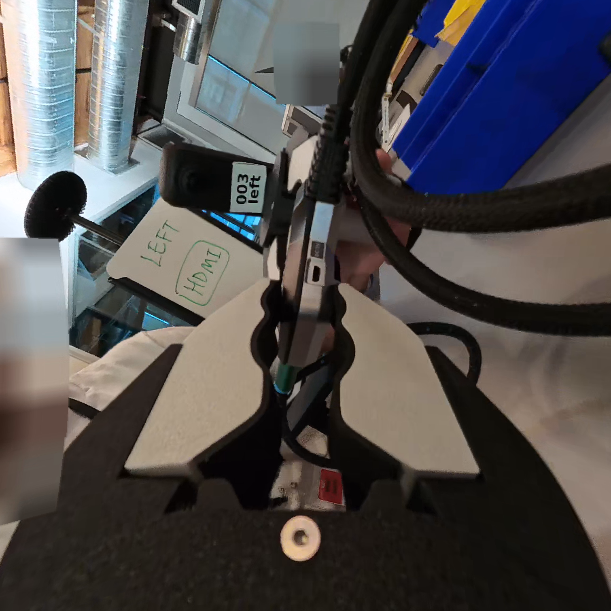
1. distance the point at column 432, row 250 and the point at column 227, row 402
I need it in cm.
45
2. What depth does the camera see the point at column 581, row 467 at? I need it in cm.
18
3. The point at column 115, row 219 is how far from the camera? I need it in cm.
479
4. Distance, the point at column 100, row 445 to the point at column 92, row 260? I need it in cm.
454
